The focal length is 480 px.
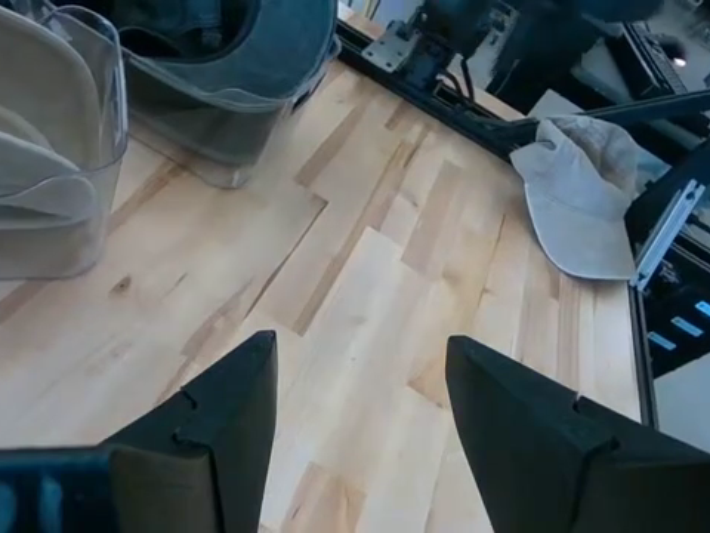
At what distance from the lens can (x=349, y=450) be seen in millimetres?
337

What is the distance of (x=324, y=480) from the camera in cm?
31.6

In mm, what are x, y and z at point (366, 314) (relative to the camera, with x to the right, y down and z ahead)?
(9, 43, 425)

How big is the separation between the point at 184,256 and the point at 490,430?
33.6 cm

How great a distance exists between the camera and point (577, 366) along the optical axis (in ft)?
1.673

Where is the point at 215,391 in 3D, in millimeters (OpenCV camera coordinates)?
(-22, 20, 74)

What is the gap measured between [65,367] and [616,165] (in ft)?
2.180

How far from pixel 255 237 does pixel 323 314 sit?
0.093m

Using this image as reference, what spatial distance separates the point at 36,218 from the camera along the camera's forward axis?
10.48 inches

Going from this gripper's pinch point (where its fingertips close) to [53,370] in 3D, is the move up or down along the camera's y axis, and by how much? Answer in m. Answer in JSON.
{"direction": "down", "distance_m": 0.044}

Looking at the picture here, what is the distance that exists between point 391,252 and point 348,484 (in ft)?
0.786

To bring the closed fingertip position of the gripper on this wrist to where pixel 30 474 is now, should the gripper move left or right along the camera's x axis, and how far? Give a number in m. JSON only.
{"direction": "left", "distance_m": 0.027}

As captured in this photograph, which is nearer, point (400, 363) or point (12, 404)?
point (12, 404)

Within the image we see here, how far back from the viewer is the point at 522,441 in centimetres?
7.6

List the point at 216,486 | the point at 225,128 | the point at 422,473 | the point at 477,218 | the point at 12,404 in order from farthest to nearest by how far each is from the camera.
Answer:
the point at 477,218 → the point at 225,128 → the point at 422,473 → the point at 12,404 → the point at 216,486

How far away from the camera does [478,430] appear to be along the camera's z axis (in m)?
0.091

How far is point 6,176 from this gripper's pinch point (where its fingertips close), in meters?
0.236

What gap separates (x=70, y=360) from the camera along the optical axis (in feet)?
0.949

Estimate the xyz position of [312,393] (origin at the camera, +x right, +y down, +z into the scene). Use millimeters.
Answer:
(-32, 94, 353)

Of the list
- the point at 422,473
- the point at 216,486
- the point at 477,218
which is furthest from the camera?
the point at 477,218

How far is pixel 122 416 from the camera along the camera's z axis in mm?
284

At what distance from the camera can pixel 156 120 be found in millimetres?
443

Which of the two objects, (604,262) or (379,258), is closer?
(379,258)

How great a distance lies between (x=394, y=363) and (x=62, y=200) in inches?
10.72

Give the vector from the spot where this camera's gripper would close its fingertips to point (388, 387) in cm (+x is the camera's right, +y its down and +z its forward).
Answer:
(2.3, 7.6, 27.7)

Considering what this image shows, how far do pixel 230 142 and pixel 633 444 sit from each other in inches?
17.69
